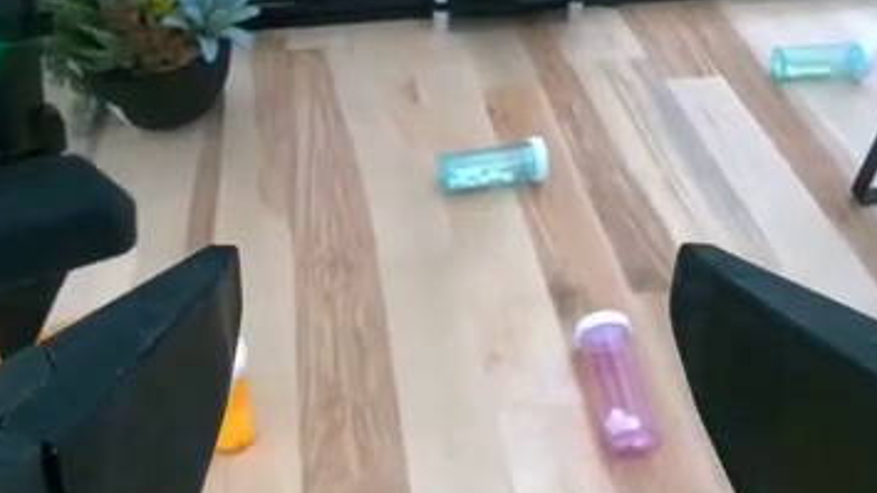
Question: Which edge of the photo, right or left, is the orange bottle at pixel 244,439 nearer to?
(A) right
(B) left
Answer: (B) left

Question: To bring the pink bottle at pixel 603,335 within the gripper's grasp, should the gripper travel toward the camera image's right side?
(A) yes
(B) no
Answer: (A) yes

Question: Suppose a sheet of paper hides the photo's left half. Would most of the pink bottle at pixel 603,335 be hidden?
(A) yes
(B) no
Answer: (B) no

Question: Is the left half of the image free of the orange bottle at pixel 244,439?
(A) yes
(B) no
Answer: (B) no

